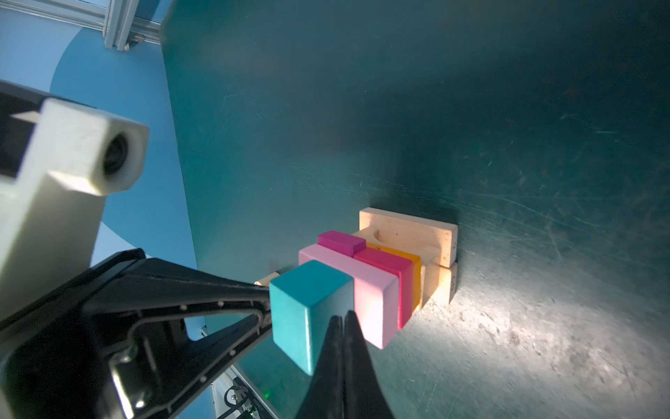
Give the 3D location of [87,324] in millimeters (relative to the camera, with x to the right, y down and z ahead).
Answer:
(-91, 45, 86)

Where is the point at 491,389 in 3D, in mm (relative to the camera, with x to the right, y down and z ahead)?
(107, 128, 164)

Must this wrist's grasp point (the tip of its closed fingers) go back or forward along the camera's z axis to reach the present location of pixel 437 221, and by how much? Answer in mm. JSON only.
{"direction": "forward", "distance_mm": 76}

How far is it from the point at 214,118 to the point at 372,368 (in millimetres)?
439

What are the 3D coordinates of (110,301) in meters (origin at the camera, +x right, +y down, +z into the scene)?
(-0.087, 0.039, 0.090)

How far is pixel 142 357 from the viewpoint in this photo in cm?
9.9

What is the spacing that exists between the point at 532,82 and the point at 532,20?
0.096 feet

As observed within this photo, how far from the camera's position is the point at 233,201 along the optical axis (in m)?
0.40

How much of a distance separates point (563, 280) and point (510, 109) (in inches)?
3.72

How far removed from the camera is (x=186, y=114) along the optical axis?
0.50 metres

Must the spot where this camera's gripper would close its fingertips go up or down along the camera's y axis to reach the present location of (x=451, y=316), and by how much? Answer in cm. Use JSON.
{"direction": "down", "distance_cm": 3.6}

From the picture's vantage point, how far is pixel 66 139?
0.09m

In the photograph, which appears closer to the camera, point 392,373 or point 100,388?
point 100,388

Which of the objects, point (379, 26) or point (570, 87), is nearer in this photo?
point (570, 87)

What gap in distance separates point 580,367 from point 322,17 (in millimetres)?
297

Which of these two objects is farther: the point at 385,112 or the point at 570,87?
the point at 385,112

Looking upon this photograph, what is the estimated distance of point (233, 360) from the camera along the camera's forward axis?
11.5 centimetres

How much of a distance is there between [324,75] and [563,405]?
27.9 cm

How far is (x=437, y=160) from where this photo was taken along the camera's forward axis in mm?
166

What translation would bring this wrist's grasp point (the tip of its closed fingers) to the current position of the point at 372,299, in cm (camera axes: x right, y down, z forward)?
(1.7, -0.5, 1.3)

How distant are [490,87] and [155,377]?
21.9cm

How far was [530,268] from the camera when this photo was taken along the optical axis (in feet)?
0.46

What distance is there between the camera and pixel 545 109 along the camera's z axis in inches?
4.94

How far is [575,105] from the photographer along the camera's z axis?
4.64 inches

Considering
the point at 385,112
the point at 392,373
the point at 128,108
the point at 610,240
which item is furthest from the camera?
the point at 128,108

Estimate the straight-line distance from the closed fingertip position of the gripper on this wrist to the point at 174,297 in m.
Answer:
0.07

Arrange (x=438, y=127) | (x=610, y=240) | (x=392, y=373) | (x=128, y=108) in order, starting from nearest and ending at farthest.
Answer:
(x=610, y=240)
(x=438, y=127)
(x=392, y=373)
(x=128, y=108)
